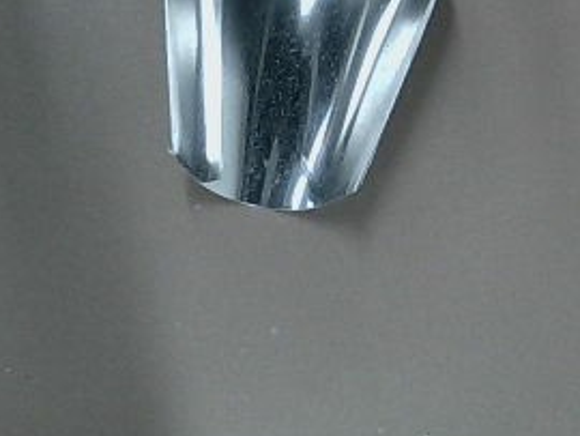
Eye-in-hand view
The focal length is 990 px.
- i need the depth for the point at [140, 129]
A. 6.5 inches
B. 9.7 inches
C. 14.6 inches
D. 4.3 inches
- C. 14.6 inches
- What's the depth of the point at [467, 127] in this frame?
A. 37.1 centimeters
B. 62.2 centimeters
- A. 37.1 centimeters
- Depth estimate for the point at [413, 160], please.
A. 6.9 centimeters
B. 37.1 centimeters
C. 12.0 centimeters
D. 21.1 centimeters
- B. 37.1 centimeters
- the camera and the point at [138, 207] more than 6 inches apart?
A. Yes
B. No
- A. Yes
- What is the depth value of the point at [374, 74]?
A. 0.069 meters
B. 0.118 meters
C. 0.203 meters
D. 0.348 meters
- D. 0.348 meters
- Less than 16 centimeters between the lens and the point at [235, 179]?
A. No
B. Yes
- A. No
